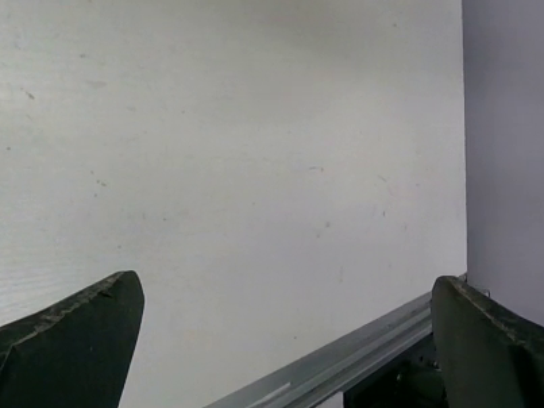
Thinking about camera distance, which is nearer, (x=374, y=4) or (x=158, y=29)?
(x=158, y=29)

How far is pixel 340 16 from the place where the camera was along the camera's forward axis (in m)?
0.47

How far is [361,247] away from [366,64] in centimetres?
17.5

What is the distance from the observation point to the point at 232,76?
1.224ft

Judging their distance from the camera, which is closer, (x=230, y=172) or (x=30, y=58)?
(x=30, y=58)

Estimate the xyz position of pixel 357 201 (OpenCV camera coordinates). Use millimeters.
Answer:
(81, -2, 497)

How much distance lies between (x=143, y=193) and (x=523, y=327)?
0.838ft

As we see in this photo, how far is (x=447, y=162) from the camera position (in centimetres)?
65.9

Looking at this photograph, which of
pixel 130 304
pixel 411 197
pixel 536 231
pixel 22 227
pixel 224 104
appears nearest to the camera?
pixel 130 304

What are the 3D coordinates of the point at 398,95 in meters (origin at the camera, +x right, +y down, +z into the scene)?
(0.135, -0.115, 0.559)

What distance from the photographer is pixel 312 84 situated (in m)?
0.44

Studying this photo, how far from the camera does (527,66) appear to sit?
0.69 metres

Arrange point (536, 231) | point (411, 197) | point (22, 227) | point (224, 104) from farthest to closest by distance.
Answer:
point (536, 231), point (411, 197), point (224, 104), point (22, 227)

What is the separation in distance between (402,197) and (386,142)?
6.7 centimetres

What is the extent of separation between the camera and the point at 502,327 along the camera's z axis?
0.10 m

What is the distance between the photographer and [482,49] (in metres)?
0.72

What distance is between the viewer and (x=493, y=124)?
725 mm

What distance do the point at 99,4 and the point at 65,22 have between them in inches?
0.96

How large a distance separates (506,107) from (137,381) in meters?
0.61

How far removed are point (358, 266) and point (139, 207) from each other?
251 mm

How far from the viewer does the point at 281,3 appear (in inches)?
16.23

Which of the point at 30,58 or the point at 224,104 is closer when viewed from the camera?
the point at 30,58

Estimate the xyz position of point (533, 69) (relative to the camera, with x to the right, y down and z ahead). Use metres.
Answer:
(0.346, -0.178, 0.685)
